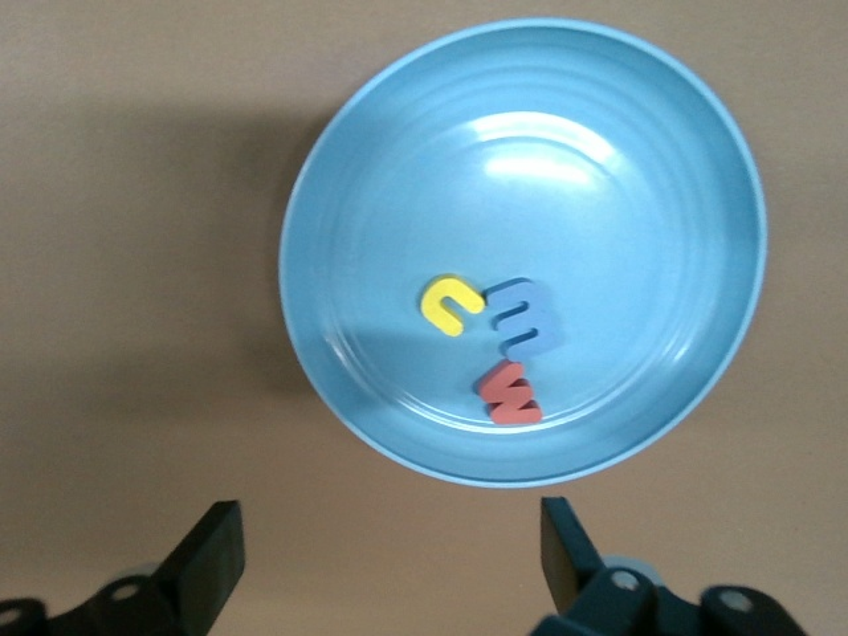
Ignore everything else; how wide is the sky blue plate near (551,153)? roughly 0.193 metres
What's the distance to the sky blue plate near (551,153) from the camera position? roughly 0.209 metres
